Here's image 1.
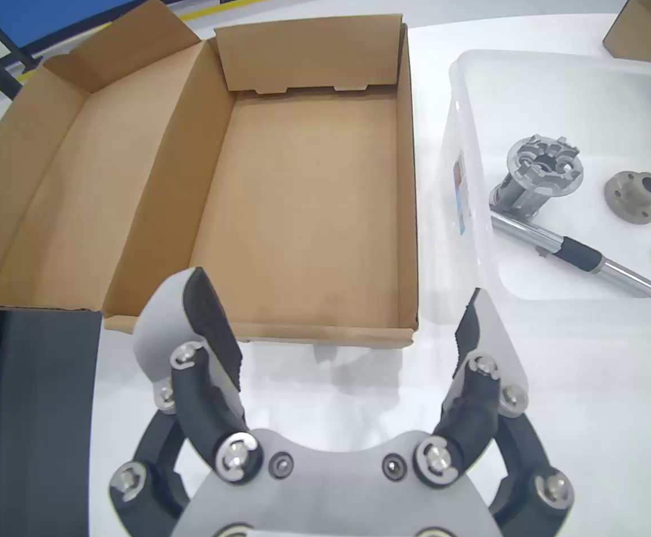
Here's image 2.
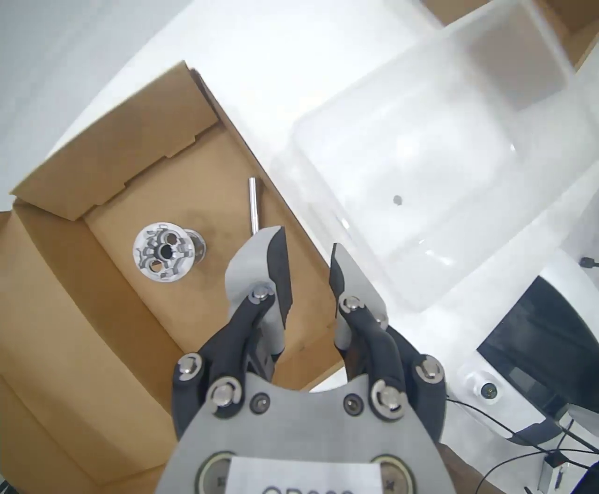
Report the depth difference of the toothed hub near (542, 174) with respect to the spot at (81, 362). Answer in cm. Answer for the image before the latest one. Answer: -4.8
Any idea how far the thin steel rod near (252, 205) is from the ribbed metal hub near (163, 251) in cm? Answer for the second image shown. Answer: 10.3
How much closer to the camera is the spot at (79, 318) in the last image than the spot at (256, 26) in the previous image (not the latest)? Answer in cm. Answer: 7.2
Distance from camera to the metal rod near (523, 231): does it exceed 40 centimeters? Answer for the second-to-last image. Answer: No.
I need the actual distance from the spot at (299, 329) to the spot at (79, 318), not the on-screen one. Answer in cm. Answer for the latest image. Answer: 22.9
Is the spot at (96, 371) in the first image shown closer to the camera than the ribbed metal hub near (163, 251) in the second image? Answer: No.
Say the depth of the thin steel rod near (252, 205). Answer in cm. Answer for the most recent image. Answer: 25.4
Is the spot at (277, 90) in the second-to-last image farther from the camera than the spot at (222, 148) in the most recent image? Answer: Yes.
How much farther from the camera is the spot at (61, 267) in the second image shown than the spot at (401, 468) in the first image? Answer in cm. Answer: 13.8
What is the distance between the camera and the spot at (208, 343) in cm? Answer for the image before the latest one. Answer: 9.0
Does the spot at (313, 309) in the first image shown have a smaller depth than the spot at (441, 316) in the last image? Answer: Yes.
